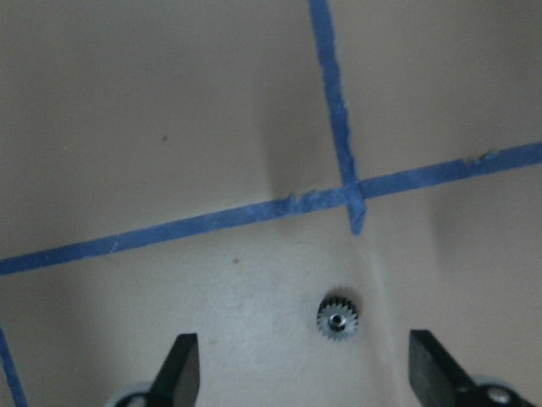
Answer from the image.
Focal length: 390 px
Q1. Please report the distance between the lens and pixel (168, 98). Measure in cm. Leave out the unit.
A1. 21.2

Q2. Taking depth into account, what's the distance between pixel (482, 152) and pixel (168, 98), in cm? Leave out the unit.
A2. 16.2

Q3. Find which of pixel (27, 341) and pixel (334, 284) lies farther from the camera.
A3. pixel (27, 341)

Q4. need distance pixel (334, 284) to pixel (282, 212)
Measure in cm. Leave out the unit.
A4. 4.8

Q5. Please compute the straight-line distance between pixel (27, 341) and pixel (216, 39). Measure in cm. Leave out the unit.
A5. 22.4

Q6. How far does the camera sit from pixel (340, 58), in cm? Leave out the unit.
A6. 19.4

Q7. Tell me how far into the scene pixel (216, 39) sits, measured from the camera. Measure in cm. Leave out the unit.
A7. 20.2

